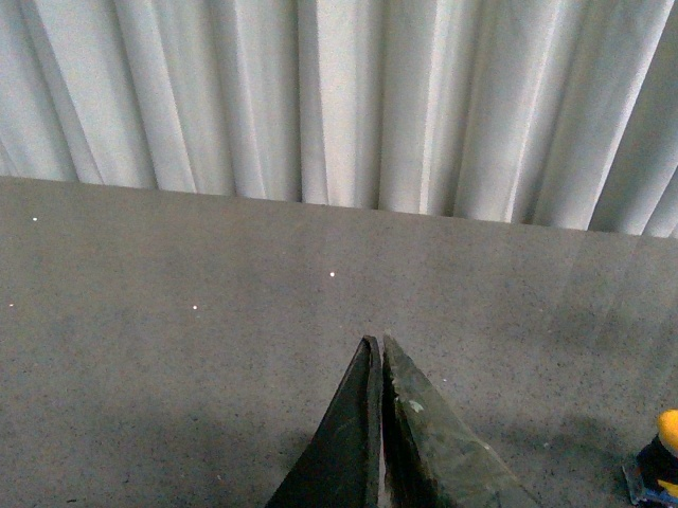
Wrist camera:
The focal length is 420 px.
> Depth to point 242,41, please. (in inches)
Roughly 23.3 inches from the viewpoint.
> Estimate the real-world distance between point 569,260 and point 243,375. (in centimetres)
Roughly 47.4 centimetres.
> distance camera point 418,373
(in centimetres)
Approximately 8.5 centimetres.
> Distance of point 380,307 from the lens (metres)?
It's about 0.501 metres away.
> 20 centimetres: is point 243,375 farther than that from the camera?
Yes
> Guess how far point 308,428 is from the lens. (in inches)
14.2 inches.
